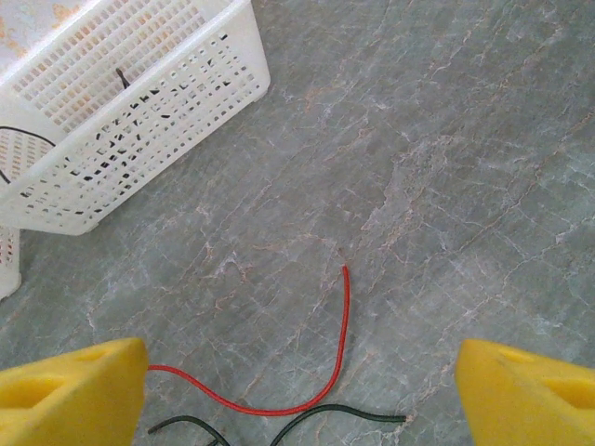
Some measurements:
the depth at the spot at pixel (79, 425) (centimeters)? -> 6.7 cm.
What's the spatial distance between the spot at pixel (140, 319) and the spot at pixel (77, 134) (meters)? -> 0.162 m.
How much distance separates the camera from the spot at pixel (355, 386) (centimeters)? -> 21.8 cm.
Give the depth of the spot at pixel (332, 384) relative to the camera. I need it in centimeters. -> 22.1 cm.
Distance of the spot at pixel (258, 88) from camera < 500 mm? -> Yes.
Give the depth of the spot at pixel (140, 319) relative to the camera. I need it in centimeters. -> 31.4 cm.
